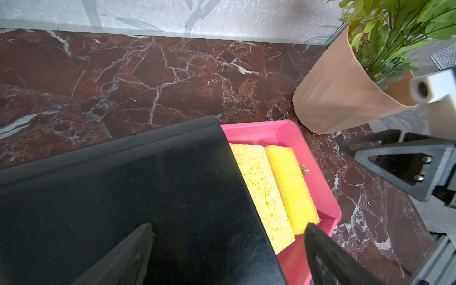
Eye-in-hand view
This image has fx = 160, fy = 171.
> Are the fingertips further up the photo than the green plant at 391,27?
No.
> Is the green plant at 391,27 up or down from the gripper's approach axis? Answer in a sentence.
For pointing at the green plant at 391,27, the required vertical shift in the tool frame is up.
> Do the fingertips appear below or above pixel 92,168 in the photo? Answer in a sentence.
In the photo, the fingertips are below pixel 92,168.
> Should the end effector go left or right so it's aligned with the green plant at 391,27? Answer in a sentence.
In the photo, the green plant at 391,27 is found to the right of the gripper.
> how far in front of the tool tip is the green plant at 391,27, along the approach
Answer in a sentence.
Along the tool axis, the green plant at 391,27 sits beyond the tool tip by 26.5 centimeters.
